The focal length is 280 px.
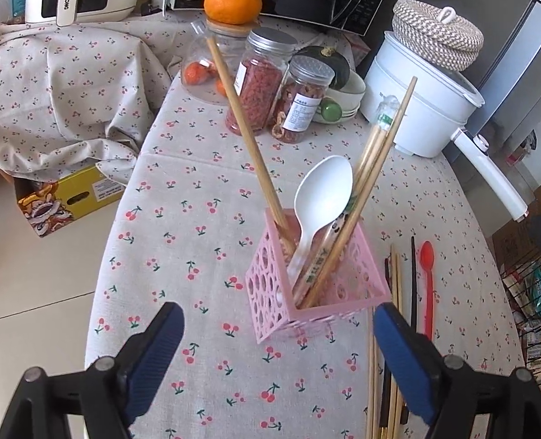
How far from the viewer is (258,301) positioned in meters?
0.219

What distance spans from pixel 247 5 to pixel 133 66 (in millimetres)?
226

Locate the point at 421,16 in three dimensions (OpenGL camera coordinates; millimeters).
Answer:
(225, 314, -289)

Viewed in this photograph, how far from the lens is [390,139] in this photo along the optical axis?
0.179 metres

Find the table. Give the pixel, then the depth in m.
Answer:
(181, 184), 0.298 m

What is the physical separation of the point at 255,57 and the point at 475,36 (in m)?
0.365

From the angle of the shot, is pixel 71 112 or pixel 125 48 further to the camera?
pixel 71 112

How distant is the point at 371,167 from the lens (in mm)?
186

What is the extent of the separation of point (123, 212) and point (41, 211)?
0.384m

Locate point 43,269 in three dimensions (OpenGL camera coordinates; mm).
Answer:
(-511, -104, -462)

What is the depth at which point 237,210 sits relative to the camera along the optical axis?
11.81 inches

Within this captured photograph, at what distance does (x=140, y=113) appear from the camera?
18.39 inches

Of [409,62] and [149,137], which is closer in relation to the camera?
[149,137]

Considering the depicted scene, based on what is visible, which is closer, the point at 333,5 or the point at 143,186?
the point at 143,186

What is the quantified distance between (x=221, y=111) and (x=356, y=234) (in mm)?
296

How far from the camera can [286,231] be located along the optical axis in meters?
0.184

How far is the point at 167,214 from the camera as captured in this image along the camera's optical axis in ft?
0.896

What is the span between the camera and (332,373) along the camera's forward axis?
22.3 cm
